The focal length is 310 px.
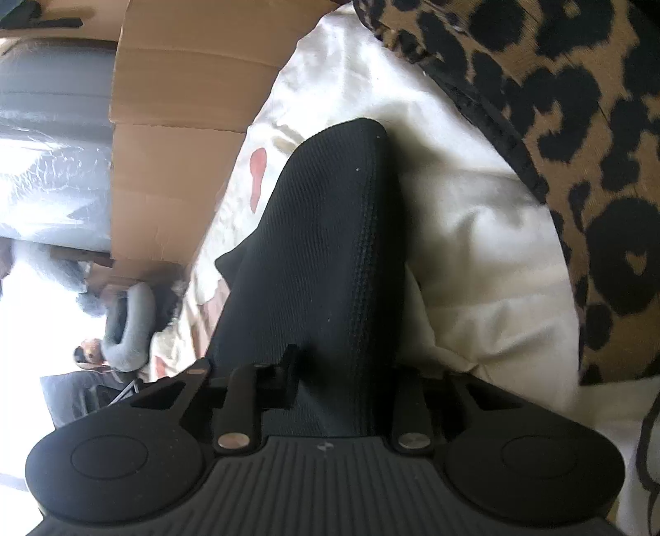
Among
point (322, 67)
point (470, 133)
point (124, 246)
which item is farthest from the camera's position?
point (124, 246)

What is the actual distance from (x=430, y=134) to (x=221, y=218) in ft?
1.189

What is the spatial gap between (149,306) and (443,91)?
2.500 feet

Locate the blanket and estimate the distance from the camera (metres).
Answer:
[474, 247], 0.101 metres

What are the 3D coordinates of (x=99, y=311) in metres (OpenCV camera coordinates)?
(-0.707, 0.098, 0.753)

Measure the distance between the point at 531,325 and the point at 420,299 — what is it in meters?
0.042

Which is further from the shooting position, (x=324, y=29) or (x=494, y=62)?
(x=324, y=29)

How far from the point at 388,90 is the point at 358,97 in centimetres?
2.6

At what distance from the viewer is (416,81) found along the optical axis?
124mm

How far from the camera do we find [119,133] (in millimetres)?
310

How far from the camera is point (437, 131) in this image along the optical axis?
11.8cm

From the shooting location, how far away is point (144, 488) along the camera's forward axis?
38 millimetres

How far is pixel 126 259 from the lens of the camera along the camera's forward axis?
0.643 meters

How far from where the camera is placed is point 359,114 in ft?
0.532

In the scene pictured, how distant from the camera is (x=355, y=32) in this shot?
0.159m

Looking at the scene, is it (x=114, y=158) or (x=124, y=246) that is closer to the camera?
(x=114, y=158)

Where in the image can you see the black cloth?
[322,256]

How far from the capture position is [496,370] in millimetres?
82

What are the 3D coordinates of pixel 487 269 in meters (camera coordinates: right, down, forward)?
(0.055, -0.004, 0.096)

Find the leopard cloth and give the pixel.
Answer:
[578,144]
